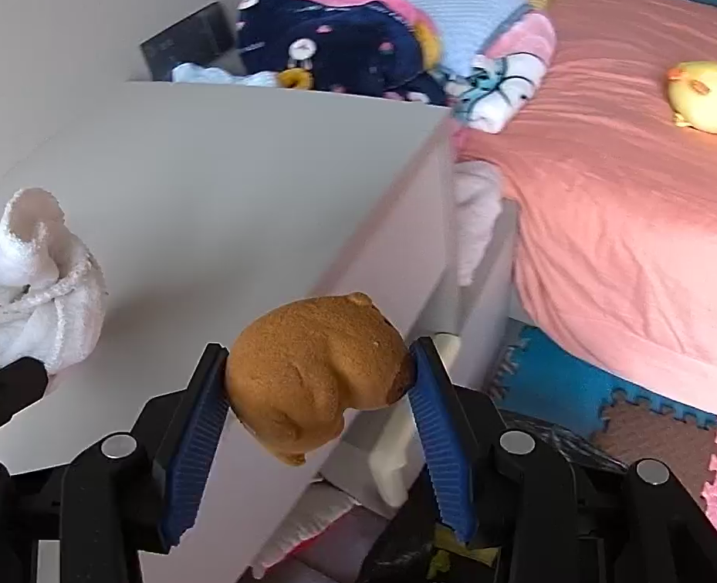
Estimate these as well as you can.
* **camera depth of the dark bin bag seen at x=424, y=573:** 62 cm
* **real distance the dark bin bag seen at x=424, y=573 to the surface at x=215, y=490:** 51 cm
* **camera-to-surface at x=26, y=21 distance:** 41 cm
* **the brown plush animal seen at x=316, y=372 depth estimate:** 11 cm
